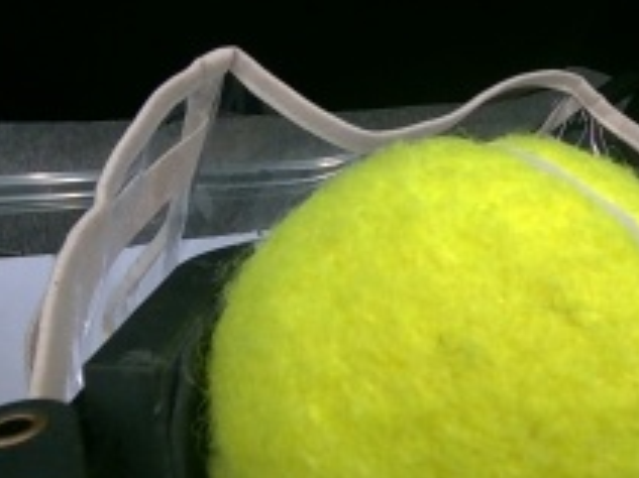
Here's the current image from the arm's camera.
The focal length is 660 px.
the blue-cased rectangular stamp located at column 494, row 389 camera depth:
blue-cased rectangular stamp not visible
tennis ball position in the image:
column 486, row 388
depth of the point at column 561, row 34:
133 cm
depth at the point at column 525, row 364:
6 cm
